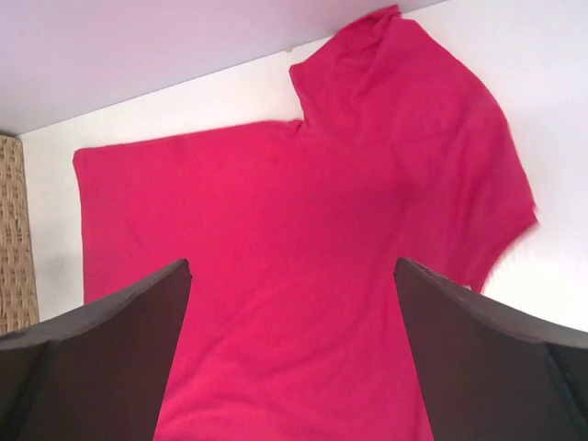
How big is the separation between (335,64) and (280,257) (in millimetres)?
228

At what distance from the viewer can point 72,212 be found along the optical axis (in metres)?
0.562

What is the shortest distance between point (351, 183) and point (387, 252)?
8.5 centimetres

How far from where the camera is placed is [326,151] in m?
0.411

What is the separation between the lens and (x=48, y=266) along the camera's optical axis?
57.8 centimetres

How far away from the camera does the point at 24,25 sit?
360 millimetres

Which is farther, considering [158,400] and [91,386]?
[158,400]

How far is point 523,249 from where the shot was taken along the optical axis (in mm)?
338

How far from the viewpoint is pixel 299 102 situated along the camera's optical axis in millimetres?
426

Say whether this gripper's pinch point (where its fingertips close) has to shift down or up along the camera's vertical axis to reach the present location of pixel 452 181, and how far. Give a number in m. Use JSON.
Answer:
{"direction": "up", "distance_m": 0.062}

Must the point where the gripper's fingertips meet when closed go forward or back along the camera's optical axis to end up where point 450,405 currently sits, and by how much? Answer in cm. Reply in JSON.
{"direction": "back", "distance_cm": 5.0}

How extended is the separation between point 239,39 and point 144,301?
391mm

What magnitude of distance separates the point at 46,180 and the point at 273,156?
1.362 ft

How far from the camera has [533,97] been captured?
34.0 centimetres

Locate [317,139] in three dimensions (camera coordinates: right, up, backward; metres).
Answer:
(0.026, 0.100, -0.415)

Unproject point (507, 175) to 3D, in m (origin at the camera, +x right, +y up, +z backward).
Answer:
(0.197, 0.046, -0.330)

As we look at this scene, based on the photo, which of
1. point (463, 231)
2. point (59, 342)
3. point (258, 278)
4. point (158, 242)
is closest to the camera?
point (59, 342)

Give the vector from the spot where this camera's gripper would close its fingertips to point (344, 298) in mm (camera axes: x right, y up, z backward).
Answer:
(57, -63, -248)

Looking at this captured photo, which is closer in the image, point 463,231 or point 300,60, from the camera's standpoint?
point 463,231

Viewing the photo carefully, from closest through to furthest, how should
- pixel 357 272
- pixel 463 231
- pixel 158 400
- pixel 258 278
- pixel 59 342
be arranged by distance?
pixel 59 342 → pixel 158 400 → pixel 463 231 → pixel 357 272 → pixel 258 278

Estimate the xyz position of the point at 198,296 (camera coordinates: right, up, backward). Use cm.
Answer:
(-12.5, -9.2, -46.7)

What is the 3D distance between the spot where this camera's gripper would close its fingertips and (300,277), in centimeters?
27.1

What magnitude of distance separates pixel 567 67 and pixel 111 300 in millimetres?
418

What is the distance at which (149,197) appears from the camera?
505mm

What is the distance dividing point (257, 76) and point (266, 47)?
0.118 feet

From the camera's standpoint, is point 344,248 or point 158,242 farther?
point 158,242

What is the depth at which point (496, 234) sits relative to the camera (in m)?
0.340
